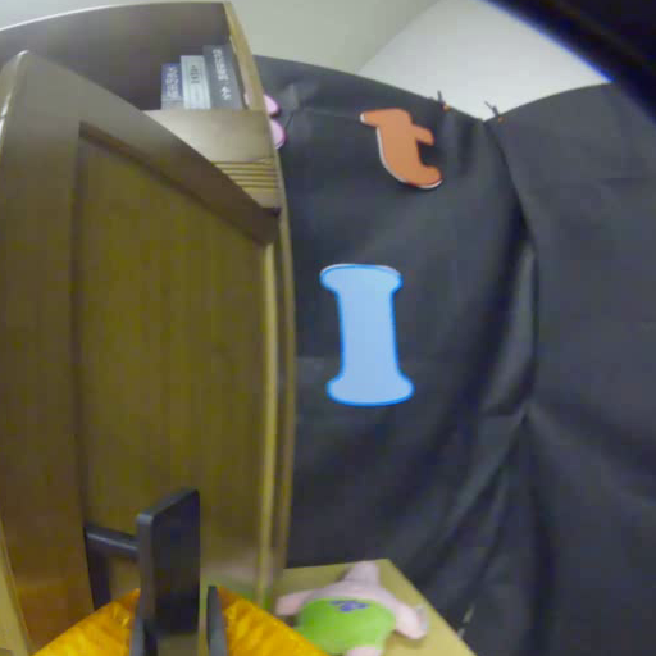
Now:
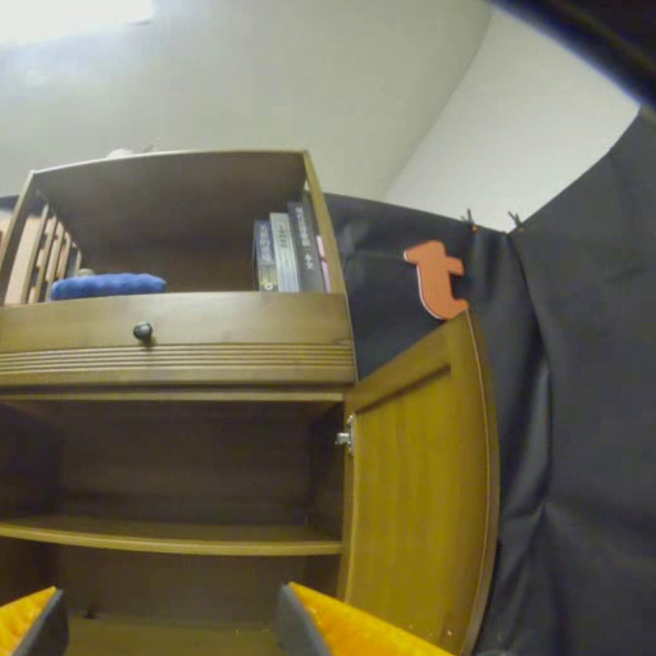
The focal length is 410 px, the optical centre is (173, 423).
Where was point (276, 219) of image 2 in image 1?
[188, 61]
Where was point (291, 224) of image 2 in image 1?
[206, 63]
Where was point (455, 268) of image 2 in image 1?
[424, 137]
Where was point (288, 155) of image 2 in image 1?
[205, 6]
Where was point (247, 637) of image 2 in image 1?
hidden
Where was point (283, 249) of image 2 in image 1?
[194, 84]
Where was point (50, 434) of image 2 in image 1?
out of view
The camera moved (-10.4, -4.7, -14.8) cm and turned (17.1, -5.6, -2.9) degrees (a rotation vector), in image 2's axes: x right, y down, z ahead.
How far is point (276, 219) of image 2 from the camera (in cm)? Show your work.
Match in image 1: (188, 61)
Lens distortion: too large to triangulate
Depth by eye ≈ 71.0 cm
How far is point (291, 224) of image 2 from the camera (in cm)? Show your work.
Match in image 1: (206, 63)
Lens distortion: too large to triangulate
Depth by eye ≈ 69.3 cm
